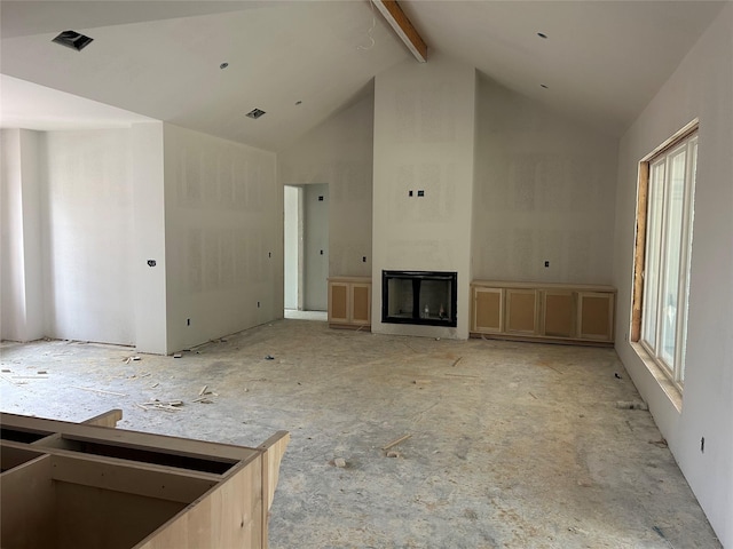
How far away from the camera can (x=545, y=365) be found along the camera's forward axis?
247 inches

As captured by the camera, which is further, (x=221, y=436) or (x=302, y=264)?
(x=302, y=264)

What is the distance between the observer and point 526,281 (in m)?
8.05

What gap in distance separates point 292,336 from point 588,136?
523 cm

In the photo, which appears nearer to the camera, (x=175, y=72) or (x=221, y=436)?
(x=221, y=436)

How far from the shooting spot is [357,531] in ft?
9.09

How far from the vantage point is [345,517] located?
291 cm

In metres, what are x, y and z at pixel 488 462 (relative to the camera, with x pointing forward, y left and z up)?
(3.60, -0.84, -1.29)

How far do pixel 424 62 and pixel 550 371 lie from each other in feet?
15.2

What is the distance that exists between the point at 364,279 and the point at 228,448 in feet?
22.2

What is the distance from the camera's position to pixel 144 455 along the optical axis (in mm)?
1635

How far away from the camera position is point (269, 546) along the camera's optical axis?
2.60 meters

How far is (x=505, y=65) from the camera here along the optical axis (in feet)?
21.6

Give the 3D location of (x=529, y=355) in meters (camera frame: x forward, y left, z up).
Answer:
(6.82, -2.12, -1.05)

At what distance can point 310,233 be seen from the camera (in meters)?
10.1

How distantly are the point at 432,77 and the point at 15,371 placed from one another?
6.49 m

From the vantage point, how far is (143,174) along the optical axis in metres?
6.35

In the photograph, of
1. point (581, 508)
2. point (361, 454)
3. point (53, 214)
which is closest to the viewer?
point (581, 508)

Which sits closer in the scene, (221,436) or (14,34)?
(14,34)

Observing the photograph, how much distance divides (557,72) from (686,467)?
13.7ft

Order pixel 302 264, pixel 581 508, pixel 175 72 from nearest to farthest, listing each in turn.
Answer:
pixel 581 508 → pixel 175 72 → pixel 302 264

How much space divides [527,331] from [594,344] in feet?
2.99

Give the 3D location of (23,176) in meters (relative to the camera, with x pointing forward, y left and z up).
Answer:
(7.10, 4.64, 1.32)
